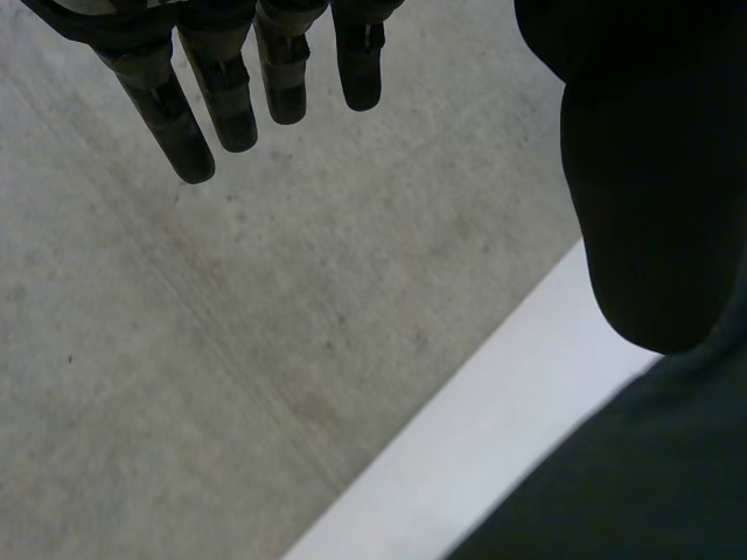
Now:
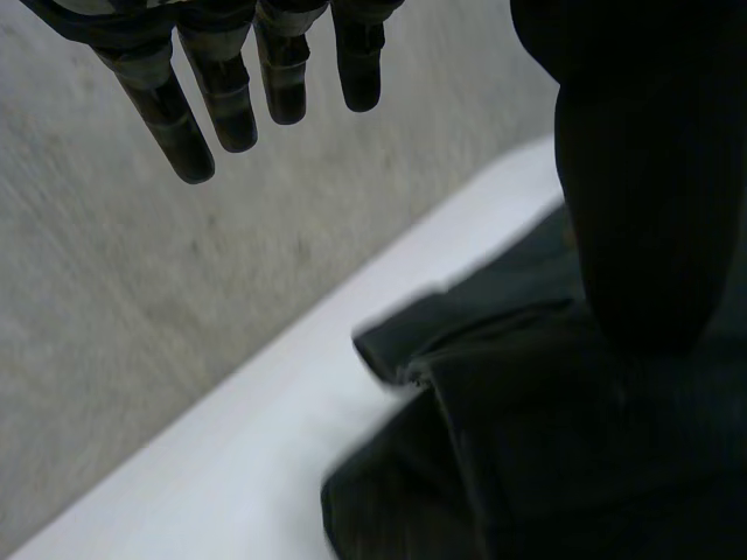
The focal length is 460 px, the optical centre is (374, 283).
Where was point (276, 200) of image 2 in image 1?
[394, 294]
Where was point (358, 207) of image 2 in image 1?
[466, 293]
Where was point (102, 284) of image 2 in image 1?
[256, 385]
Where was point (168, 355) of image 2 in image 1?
[314, 448]
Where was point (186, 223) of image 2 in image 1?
[321, 324]
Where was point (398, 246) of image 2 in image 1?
[509, 327]
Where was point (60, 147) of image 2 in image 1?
[221, 269]
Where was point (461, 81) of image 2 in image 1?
[543, 166]
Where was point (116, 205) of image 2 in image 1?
[265, 314]
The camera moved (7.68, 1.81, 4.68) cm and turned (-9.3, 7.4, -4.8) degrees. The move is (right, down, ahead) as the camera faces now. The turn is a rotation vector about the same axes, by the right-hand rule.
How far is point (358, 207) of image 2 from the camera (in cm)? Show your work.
Same point in image 1: (466, 293)
Lens distortion: small
Without the rotation = (466, 293) rotated by (9.3, -7.4, 4.8) degrees = (408, 224)
Parallax in x = 408 - 358 = 50 px
Pixels from centre = 408 - 374 = 34 px
Depth = (focal length · move right - pixels from centre · move ahead) / parallax = (460 · 7.68 - 34 · 4.68) / 50 = (3532.8 - 159.12) / 50 = 3373.68 / 50 = 67.5 cm
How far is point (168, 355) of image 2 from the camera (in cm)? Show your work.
Same point in image 1: (314, 448)
Lens distortion: small
Without the rotation = (314, 448) rotated by (9.3, -7.4, 4.8) degrees = (246, 363)
Parallax in x = 246 - 168 = 78 px
Pixels from centre = 246 - 374 = -128 px
Depth = (focal length · move right - pixels from centre · move ahead) / parallax = (460 · 7.68 - (-128) · 4.68) / 78 = (3532.8 - (-599.04)) / 78 = 4131.84 / 78 = 53.0 cm
